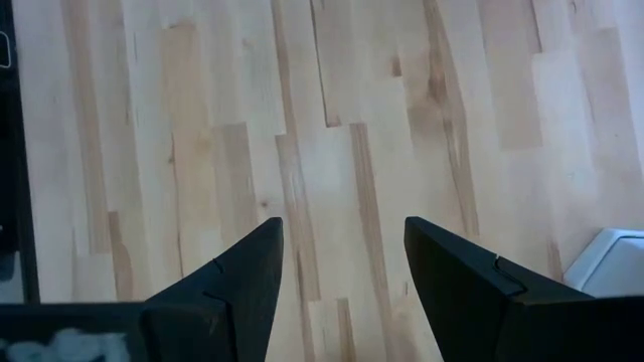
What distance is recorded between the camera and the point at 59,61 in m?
0.387

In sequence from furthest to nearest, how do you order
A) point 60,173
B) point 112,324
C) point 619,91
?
point 60,173 > point 619,91 > point 112,324

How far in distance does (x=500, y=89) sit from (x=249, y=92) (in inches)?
10.56

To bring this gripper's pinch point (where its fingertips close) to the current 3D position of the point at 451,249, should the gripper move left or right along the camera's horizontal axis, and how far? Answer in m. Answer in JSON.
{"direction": "right", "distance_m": 0.022}

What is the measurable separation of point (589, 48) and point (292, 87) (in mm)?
309

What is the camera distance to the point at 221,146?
0.365m

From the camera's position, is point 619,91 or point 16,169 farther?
point 16,169

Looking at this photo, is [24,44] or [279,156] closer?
[279,156]

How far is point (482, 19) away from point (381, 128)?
0.509 feet

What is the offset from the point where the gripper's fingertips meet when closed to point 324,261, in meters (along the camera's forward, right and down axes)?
(0.242, -0.006, 0.070)

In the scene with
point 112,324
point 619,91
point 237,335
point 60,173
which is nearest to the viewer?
point 112,324

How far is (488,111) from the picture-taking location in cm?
33.9

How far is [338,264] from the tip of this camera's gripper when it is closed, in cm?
25.1

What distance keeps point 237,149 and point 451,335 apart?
1.042 feet

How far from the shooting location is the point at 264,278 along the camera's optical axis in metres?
0.079

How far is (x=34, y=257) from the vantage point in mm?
384

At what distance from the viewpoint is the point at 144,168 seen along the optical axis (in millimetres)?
374

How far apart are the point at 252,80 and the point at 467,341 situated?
0.344 m

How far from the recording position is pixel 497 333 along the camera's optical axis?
6.3cm

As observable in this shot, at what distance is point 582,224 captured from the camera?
0.327 metres

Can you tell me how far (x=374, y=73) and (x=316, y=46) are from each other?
0.071 meters

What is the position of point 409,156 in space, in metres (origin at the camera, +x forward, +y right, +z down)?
(0.345, 0.094, -0.024)

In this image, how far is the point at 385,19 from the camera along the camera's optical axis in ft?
1.154

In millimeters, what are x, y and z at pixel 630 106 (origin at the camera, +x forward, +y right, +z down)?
(326, 312, -73)

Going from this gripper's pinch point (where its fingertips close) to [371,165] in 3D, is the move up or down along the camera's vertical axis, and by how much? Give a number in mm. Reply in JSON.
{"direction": "up", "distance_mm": 33}

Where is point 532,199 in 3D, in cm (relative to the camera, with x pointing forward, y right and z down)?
(33.2, 21.8, 2.1)

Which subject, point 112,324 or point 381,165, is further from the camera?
point 381,165
